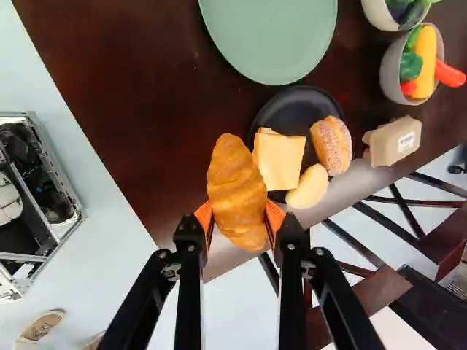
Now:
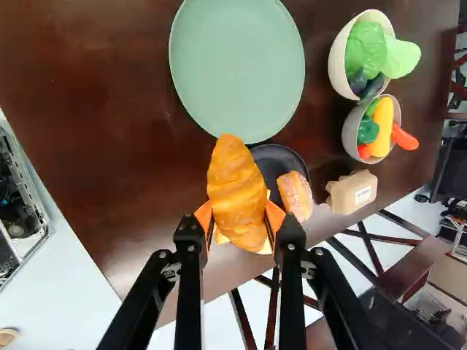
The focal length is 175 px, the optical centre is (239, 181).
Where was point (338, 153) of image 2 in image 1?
[376, 96]
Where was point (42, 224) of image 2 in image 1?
[75, 209]
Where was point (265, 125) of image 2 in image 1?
[297, 64]
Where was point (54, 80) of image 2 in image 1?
[87, 20]
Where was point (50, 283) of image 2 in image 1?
[90, 265]
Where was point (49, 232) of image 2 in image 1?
[83, 217]
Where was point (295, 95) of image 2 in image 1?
[328, 27]
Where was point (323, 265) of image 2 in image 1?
on the gripper
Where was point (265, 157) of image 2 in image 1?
[300, 100]
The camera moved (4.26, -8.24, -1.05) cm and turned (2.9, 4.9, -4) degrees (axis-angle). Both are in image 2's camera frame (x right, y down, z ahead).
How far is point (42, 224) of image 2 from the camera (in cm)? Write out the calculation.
Match in image 1: (75, 209)
Lens distortion: too large to triangulate
Depth by eye: about 83.5 cm
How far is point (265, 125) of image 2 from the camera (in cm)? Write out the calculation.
Match in image 1: (297, 64)
Lens distortion: small
With the camera's turn undone = (297, 64) rotated by (-2.9, -4.9, 4) degrees = (287, 83)
Disparity in y = 83 - 125 = -42 px
Pixels from centre = 83 - 181 = -98 px
Depth = (focal length * move down - pixels from centre * move ahead) / disparity = (175 * (-8.24) - (-98) * (-1.05)) / (-42) = (-1442 - 102.9) / (-42) = -1544.9 / (-42) = 36.8 cm
